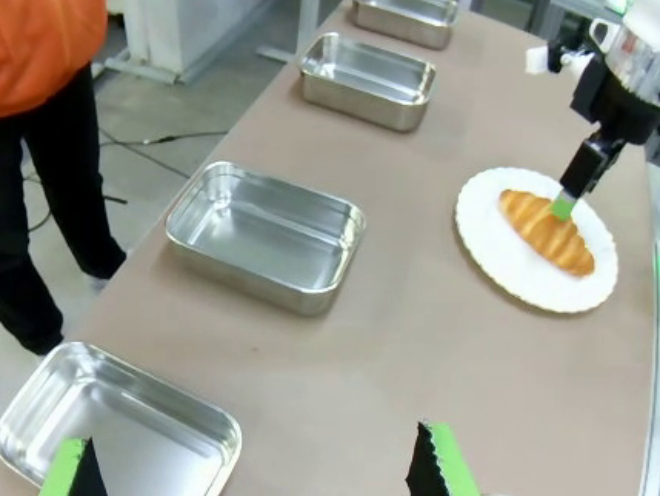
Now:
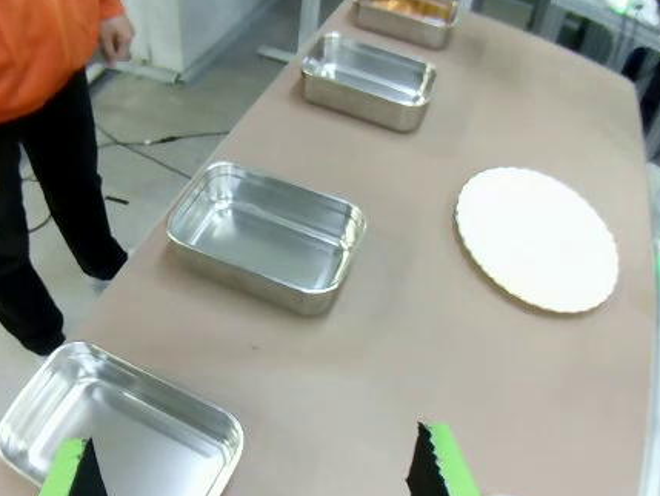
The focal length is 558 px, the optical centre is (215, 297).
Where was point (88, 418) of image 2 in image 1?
[86, 418]
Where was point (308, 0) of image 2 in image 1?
[307, 0]
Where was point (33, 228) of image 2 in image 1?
[33, 227]
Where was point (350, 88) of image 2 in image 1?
[349, 88]
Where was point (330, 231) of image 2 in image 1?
[329, 231]
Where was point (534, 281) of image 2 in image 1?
[533, 280]
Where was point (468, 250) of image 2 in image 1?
[468, 250]
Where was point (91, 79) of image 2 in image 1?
[93, 78]
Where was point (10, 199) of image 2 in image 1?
[7, 196]
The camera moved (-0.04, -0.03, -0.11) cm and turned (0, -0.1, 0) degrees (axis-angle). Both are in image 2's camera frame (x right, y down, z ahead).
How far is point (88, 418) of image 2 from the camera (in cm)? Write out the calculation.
In image 1: (86, 418)
Lens distortion: small
Corrected for the turn = (86, 418) rotated by (0, 0.1, 0) degrees = (87, 418)
Disparity in x = 87 - 88 = -1 px, too small to triangulate
Depth ≈ 48.3 cm
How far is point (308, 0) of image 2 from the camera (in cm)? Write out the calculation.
In image 1: (307, 0)
Lens distortion: too large to triangulate
Depth ≈ 138.0 cm
